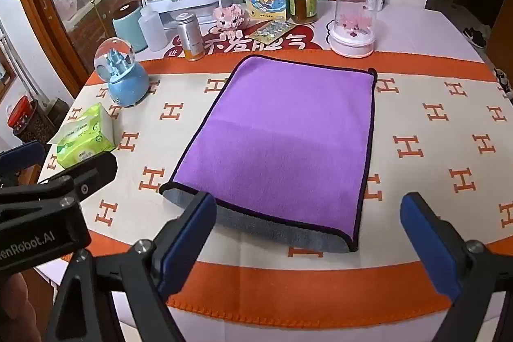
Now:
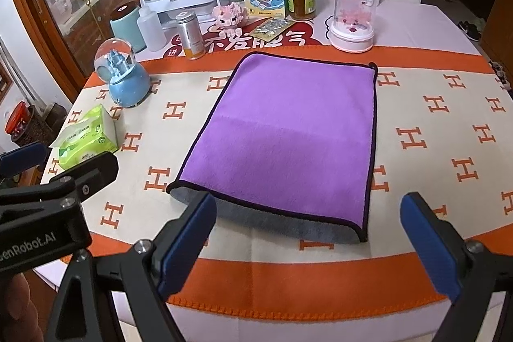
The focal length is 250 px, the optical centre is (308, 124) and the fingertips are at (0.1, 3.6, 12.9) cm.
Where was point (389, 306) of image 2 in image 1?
[376, 317]
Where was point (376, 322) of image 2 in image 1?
[363, 332]
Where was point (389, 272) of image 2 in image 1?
[378, 283]
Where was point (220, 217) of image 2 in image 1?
[217, 219]
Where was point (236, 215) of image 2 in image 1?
[226, 220]
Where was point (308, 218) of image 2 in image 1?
[297, 225]
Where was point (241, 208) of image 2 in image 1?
[231, 213]
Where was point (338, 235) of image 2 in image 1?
[328, 243]
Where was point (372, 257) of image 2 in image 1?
[362, 267]
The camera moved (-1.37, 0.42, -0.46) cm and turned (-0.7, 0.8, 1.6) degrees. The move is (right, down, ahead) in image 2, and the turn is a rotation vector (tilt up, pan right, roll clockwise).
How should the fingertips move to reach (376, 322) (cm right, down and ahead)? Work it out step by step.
Match in image 1: (363, 332)
Lens distortion: too large to triangulate
Estimated depth ≈ 23.2 cm
Right of the camera ≈ 8.7 cm
Down from the camera ≈ 25.0 cm
Offset = (right, down, depth) - fingertips = (8.7, 25.0, 23.2) - (0.1, 3.6, 12.9) = (8.6, 21.4, 10.3) cm
Would the fingertips close on that exact spot? no
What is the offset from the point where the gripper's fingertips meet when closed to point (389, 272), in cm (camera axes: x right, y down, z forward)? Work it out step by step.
Match in image 1: (378, 283)
Lens distortion: large, but it mostly cancels out here
With the camera's turn undone = (378, 283) rotated by (0.7, -0.8, -1.6) degrees = (378, 276)
Shift in x = 378 - 389 = -11 px
Pixels from centre = 378 - 308 = 70 px
Depth = (focal length × move right - pixels from centre × move ahead) / shift = (250 × (-1.37) - 70 × (-0.46)) / (-11) = (-342.5 - (-32.2)) / (-11) = -310.3 / (-11) = 28.2 cm
Right of the camera ≈ 11.0 cm
Down from the camera ≈ 20.2 cm
Offset = (right, down, depth) - fingertips = (11.0, 20.2, 28.2) - (0.1, 3.6, 12.9) = (10.9, 16.6, 15.3) cm
Would the fingertips close on that exact spot? no
